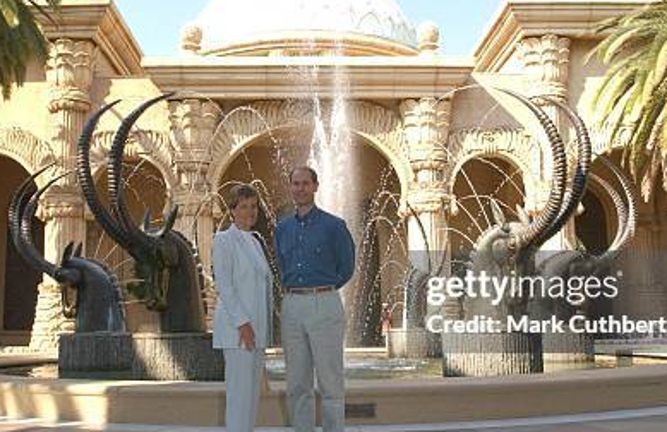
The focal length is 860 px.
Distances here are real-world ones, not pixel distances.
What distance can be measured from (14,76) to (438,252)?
11.4 metres

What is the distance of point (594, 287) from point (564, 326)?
220cm

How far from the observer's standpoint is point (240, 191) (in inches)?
189

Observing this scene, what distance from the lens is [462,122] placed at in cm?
2357

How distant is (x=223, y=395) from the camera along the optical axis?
6294 millimetres

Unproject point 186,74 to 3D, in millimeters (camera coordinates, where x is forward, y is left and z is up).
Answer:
(22268, 3865, 3708)

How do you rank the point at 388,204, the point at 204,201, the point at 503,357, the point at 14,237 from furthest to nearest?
1. the point at 388,204
2. the point at 204,201
3. the point at 14,237
4. the point at 503,357

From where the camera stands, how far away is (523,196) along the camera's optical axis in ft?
85.0

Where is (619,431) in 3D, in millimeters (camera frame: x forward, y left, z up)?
(5954, -1953, -1466)

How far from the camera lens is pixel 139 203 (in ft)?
91.0

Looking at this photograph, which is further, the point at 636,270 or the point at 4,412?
the point at 636,270

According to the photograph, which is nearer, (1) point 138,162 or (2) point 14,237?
(2) point 14,237

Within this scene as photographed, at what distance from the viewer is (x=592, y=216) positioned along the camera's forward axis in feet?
96.1

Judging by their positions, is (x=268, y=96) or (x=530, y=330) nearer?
(x=530, y=330)

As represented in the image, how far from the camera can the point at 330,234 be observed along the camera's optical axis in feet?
15.5

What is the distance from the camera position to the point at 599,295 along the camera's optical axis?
13287 millimetres

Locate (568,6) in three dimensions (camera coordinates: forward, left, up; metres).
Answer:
(23.21, -6.36, 5.69)

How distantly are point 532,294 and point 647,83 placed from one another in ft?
35.7

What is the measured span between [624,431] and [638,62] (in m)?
15.1

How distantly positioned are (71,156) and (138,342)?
15324mm

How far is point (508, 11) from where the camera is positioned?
23688mm

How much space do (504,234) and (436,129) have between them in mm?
14185

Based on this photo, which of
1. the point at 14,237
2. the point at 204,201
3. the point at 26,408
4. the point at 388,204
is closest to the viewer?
the point at 26,408
